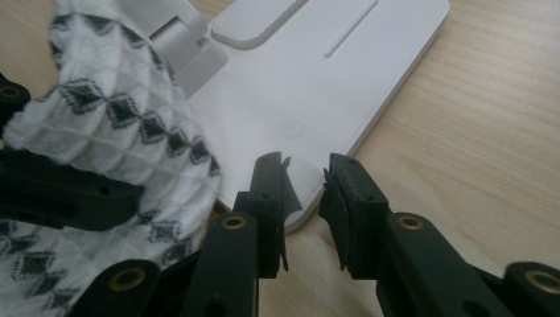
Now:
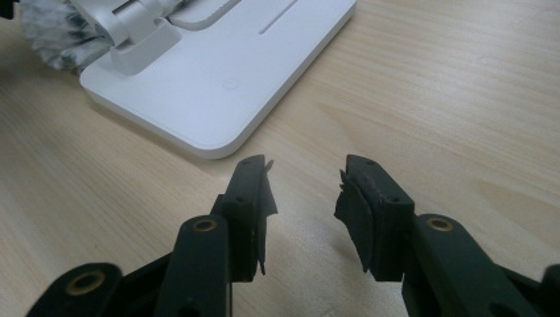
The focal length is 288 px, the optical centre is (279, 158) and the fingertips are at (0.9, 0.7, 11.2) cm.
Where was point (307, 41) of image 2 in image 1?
[388, 70]
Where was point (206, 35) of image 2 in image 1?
[259, 56]
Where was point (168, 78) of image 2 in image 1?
[214, 116]
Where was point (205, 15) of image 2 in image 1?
[258, 29]
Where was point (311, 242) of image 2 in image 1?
out of view
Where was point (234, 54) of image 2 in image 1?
[294, 86]
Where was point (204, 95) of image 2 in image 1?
[259, 144]
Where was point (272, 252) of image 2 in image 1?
out of view
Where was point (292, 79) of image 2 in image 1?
[371, 125]
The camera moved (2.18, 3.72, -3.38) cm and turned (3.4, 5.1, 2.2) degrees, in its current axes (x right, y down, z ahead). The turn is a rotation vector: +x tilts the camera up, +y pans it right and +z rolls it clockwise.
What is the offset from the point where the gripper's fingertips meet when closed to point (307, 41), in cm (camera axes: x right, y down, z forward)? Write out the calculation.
Match in image 1: (388, 70)
Lens distortion: small
Corrected for the turn = (388, 70) rotated by (-3.4, -5.1, -2.2) degrees = (355, 87)
Parallax in x = 355 − 307 = 48 px
Pixels from centre = 355 − 279 = 76 px
Depth = (focal length × move right − pixels from centre × move ahead) / parallax = (288 × 2.18 − 76 × (-3.38)) / 48 = (627.84 − (-256.88)) / 48 = 884.72 / 48 = 18.4 cm
Right of the camera = (x − centre x) × depth / focal length = (307 − 279) × 18.4 / 288 = 1.8 cm
Down from the camera = (y − centre y) × depth / focal length = (41 − 158) × 18.4 / 288 = -7.5 cm
Offset = (right, down, depth) − fingertips = (1.8, -7.5, 18.4) − (0.9, 0.7, 11.2) = (0.9, -8.2, 7.2) cm
If I closed now, would that point be between the fingertips? no
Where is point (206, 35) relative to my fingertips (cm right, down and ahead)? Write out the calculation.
Match in image 1: (259, 56)
Lens distortion: small
Corrected for the turn = (259, 56) rotated by (-3.4, -5.1, -2.2) degrees = (230, 75)
Parallax in y = 75 − 35 = 40 px
Pixels from centre = 75 − 158 = -83 px
Depth = (focal length × move down − pixels from centre × move ahead) / parallax = (288 × 3.72 − (-83) × (-3.38)) / 40 = (1071.36 − 280.54) / 40 = 790.82 / 40 = 19.8 cm
Right of the camera = (x − centre x) × depth / focal length = (206 − 279) × 19.8 / 288 = -5.0 cm
Down from the camera = (y − centre y) × depth / focal length = (35 − 158) × 19.8 / 288 = -8.5 cm
Offset = (right, down, depth) − fingertips = (-5.0, -8.5, 19.8) − (0.9, 0.7, 11.2) = (-5.9, -9.2, 8.6) cm
If I closed now, would that point be between the fingertips? no
